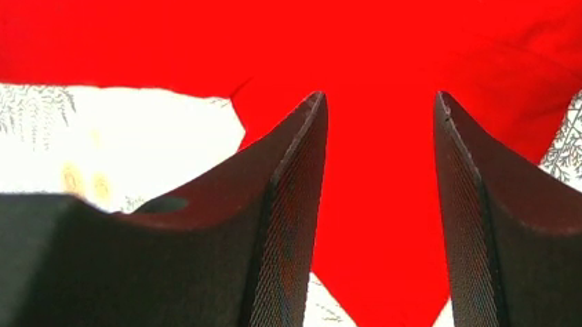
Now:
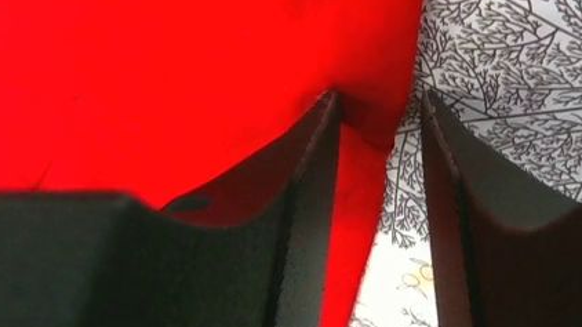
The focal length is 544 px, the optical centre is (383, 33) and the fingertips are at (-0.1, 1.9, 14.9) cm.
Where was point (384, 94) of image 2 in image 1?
out of view
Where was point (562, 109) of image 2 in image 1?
out of view
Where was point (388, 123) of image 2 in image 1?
out of view
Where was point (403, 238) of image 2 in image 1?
[561, 173]
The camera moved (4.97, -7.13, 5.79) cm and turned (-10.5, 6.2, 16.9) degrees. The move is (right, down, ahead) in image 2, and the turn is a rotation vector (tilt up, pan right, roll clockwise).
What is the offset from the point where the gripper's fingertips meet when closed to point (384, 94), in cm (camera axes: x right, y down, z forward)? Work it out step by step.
In image 1: out of view, so can't triangulate
Estimated depth ≈ 15.2 cm
Right of the camera = (x − centre x) × depth ÷ focal length = (384 − 383) × 15.2 ÷ 544 = 0.0 cm
Down from the camera = (y − centre y) × depth ÷ focal length = (94 − 33) × 15.2 ÷ 544 = 1.7 cm
From the fingertips = (right, down, depth) − fingertips = (0.0, 1.7, 15.2) − (-0.1, 1.9, 14.9) = (0.1, -0.2, 0.3) cm
Between the fingers? yes
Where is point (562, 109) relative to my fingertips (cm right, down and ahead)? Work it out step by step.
In image 1: out of view, so can't triangulate
Estimated depth ≈ 13.8 cm
Right of the camera = (x − centre x) × depth ÷ focal length = (562 − 383) × 13.8 ÷ 544 = 4.5 cm
Down from the camera = (y − centre y) × depth ÷ focal length = (109 − 33) × 13.8 ÷ 544 = 1.9 cm
From the fingertips = (right, down, depth) − fingertips = (4.5, 1.9, 13.8) − (-0.1, 1.9, 14.9) = (4.6, 0.0, -1.1) cm
Between the fingers? maybe
